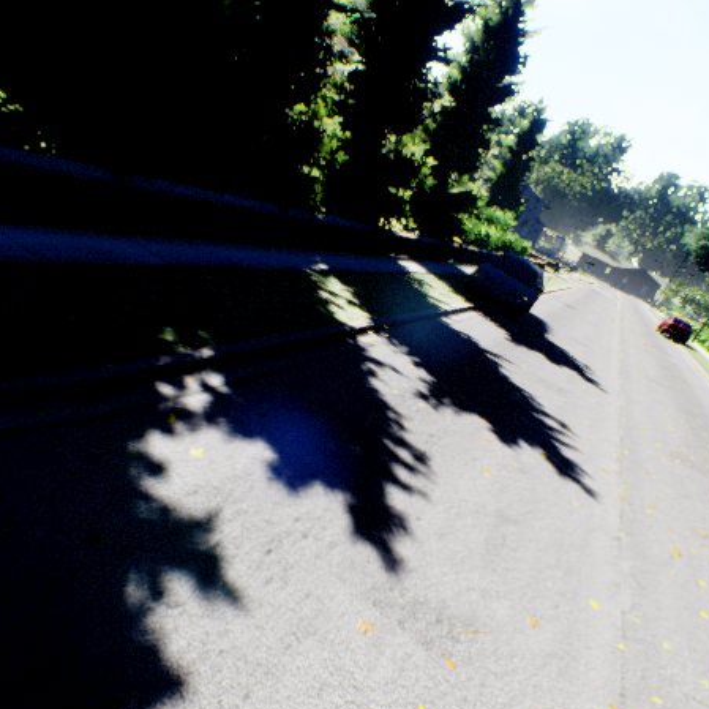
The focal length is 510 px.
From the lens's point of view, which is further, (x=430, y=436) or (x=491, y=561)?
(x=430, y=436)

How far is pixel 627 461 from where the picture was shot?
7.84 m

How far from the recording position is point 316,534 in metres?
3.57

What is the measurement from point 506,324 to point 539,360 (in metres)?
2.82

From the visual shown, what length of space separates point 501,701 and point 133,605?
217cm

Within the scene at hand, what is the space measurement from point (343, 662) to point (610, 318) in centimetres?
3437

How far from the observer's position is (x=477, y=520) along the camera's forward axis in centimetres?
457

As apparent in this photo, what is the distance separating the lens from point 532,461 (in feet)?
20.7

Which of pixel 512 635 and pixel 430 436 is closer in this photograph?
pixel 512 635

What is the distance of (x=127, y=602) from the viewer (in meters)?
2.56

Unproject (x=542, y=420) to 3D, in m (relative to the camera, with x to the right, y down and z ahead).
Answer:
(3.01, 1.07, 7.95)

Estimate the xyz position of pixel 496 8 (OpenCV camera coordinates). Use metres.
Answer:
(4.91, -11.82, 17.82)

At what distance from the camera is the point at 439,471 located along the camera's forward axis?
5122mm

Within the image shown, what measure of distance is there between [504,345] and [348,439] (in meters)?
7.92

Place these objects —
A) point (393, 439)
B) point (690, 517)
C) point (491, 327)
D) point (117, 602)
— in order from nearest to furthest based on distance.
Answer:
point (117, 602) < point (393, 439) < point (690, 517) < point (491, 327)

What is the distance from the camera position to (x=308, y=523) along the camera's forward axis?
364cm

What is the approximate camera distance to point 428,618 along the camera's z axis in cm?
326

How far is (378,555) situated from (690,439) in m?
10.4

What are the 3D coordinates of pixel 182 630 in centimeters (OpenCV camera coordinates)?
(-88, 142, 254)

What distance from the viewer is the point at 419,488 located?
4.67 meters

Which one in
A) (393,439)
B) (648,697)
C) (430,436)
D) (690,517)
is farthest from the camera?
(690,517)

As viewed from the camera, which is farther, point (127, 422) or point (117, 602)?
point (127, 422)

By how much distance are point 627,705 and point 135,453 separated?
378 cm
